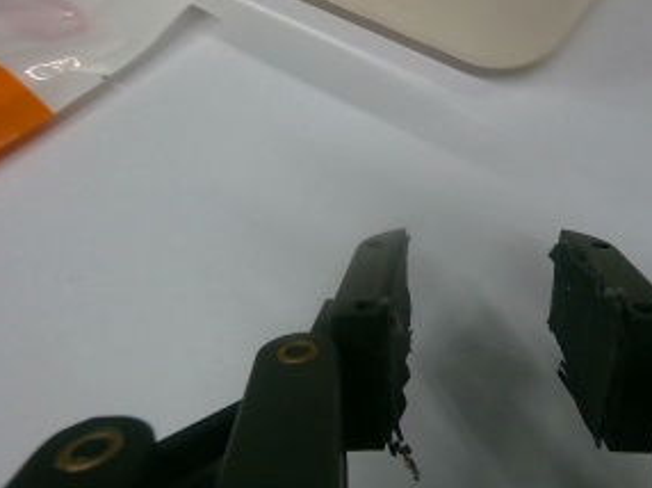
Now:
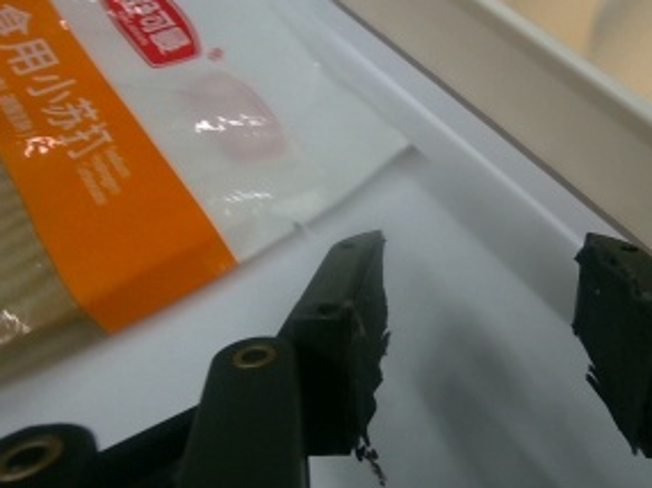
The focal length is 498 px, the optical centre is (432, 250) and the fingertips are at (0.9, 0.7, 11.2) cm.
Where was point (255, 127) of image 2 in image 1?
[61, 19]
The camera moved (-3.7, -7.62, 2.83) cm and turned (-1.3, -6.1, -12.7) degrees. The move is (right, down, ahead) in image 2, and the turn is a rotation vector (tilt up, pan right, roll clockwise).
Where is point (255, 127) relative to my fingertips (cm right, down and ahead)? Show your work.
Same point in image 1: (61, 19)
Lens distortion: small
Without the rotation = (61, 19) rotated by (1.3, 6.1, 12.7) degrees = (190, -46)
Disparity in y = -46 - 127 = -173 px
Pixels from centre = -46 - 250 = -296 px
Depth = (focal length × move down - pixels from centre × move ahead) / disparity = (498 × (-7.62) - (-296) × 2.83) / (-173) = (-3794.76 - (-837.68)) / (-173) = -2957.08 / (-173) = 17.1 cm
Right of the camera = (x - centre x) × depth / focal length = (255 - 432) × 17.1 / 498 = -6.1 cm
Down from the camera = (y - centre y) × depth / focal length = (127 - 250) × 17.1 / 498 = -4.2 cm
From the fingertips = (right, down, depth) - fingertips = (-6.1, -4.2, 17.1) - (0.9, 0.7, 11.2) = (-7.0, -4.9, 5.9) cm
Between the fingers? no
